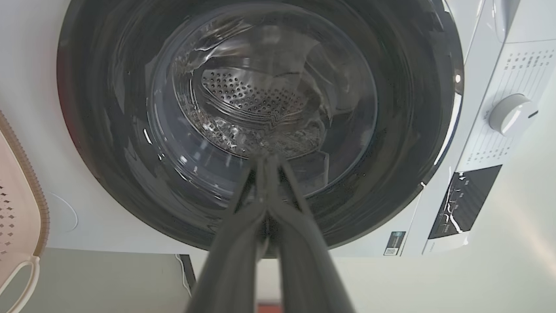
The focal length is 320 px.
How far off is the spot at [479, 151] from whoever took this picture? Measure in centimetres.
45.5 centimeters
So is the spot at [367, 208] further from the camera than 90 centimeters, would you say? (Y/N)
N
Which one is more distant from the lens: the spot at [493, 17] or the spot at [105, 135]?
The spot at [105, 135]
